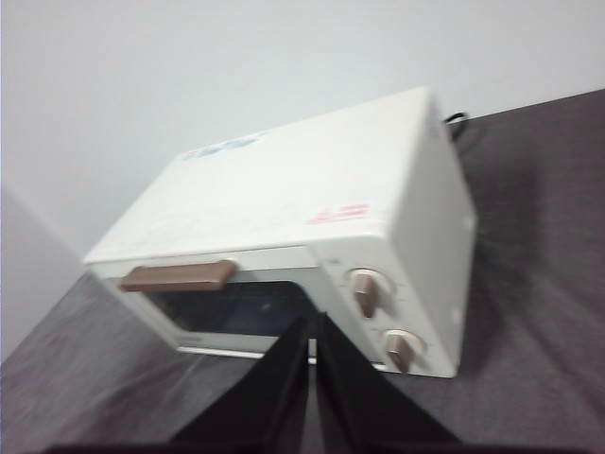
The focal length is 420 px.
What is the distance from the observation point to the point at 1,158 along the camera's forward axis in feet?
4.04

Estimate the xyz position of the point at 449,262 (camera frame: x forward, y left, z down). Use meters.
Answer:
(0.388, -0.127, 0.034)

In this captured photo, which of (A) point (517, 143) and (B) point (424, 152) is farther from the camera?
(A) point (517, 143)

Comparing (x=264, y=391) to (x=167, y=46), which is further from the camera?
(x=167, y=46)

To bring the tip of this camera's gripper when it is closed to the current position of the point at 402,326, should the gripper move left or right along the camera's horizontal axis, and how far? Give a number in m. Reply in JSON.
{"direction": "right", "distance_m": 0.073}

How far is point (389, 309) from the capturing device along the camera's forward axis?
332 mm

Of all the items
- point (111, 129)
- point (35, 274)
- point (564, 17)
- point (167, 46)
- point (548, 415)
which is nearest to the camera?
point (548, 415)

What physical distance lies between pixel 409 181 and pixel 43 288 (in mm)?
1517

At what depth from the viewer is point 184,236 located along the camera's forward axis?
15.87 inches

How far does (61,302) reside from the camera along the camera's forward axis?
0.88 m

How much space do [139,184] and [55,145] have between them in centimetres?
23.3

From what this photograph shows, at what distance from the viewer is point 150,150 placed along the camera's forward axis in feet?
3.37

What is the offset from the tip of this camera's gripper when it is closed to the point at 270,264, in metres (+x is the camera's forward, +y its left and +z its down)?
(0.226, 0.033, 0.002)

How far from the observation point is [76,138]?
3.521ft

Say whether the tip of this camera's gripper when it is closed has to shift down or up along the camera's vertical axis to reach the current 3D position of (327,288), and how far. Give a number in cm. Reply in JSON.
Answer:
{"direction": "down", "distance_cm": 2.2}

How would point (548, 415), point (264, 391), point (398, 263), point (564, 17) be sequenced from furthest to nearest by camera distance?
1. point (564, 17)
2. point (548, 415)
3. point (398, 263)
4. point (264, 391)

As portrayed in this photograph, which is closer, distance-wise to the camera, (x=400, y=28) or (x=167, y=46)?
(x=400, y=28)

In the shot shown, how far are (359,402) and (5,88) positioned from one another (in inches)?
48.63

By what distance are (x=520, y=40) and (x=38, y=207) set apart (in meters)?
1.42

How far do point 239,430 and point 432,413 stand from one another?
365mm

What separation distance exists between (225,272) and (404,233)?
15.3 centimetres

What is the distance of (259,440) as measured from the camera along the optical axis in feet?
0.22

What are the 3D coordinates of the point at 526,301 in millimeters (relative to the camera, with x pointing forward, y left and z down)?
(426, -215, 75)

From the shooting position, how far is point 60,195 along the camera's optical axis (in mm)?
1285

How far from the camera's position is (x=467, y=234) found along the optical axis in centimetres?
45.7

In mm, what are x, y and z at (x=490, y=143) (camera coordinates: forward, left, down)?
(645, -271, -124)

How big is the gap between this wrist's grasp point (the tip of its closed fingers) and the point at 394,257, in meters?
0.18
